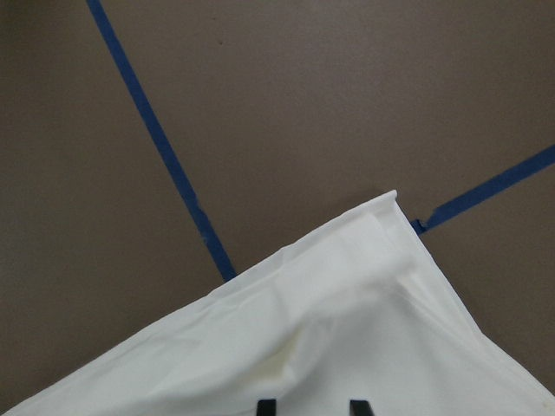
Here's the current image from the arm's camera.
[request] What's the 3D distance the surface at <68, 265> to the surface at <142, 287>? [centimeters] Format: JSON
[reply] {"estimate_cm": 5.9}
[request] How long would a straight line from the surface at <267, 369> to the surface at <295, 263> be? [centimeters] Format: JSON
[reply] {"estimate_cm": 6.8}
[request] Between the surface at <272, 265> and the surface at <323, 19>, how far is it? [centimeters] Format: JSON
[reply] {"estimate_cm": 17.6}
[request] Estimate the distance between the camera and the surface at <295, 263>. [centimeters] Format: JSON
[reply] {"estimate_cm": 25.8}
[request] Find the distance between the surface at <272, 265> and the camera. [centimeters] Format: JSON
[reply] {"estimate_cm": 26.0}
